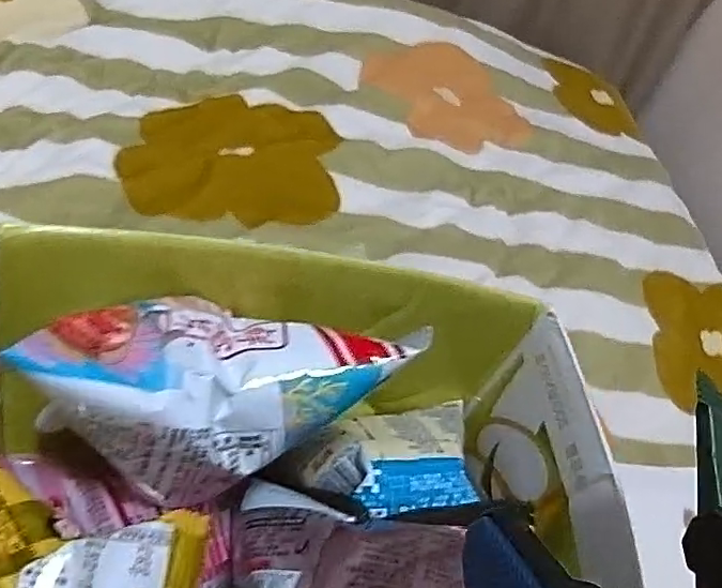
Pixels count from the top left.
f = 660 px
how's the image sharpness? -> a bit soft, small print is unreadable
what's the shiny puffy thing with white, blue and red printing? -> It looks like a sealed snack bag.
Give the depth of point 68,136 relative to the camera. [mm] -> Roughly 665 mm.
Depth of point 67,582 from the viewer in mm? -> Around 151 mm.
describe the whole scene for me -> An open box with a green inside is full of assorted packaged items in colourful wrappers. It sits on a green-and-white striped fabric with big flowers on it. Dark parts, probably the gripper, poke in at the lower right.
